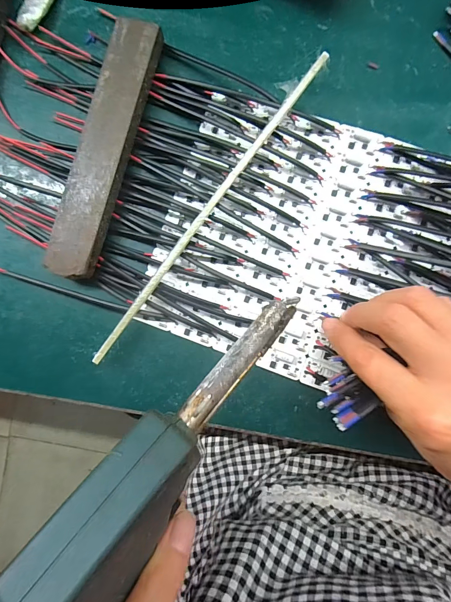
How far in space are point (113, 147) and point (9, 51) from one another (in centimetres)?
14.1

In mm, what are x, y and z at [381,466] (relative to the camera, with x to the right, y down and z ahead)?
(146, 155, 312)

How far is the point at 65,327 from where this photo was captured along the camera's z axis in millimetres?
268

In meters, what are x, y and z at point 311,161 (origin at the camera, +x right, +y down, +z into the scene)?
(0.067, -0.109, 0.261)

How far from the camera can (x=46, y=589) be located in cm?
10.9

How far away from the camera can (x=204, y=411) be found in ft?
0.501

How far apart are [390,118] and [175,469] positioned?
11.37 inches

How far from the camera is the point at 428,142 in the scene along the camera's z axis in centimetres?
25.9

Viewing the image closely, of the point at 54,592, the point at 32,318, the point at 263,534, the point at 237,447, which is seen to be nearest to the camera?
the point at 54,592

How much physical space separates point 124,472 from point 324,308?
17.8 cm

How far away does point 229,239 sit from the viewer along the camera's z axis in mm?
263

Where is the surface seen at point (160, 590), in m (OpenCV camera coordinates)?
(-0.030, 0.135, 0.155)

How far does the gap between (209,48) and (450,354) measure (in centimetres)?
28.5

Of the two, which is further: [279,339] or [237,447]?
[237,447]

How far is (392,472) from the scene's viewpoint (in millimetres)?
303

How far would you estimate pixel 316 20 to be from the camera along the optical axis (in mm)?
269

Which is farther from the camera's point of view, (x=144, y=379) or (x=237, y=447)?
(x=237, y=447)

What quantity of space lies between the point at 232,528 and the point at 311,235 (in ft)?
0.766

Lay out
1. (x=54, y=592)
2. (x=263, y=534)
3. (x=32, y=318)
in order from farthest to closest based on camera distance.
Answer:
1. (x=32, y=318)
2. (x=263, y=534)
3. (x=54, y=592)

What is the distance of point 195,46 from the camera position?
10.74 inches

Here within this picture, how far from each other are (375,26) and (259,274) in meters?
0.218

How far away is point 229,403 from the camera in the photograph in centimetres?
25.7

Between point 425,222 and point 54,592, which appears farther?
point 425,222
